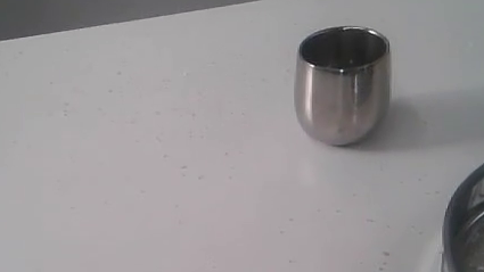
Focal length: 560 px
Not the length, the width: how wide is the cup located at [343, 83] in centimeters?

7.3

What distance separates the cup located at [343, 83] from the camera in centimeters?

42.0

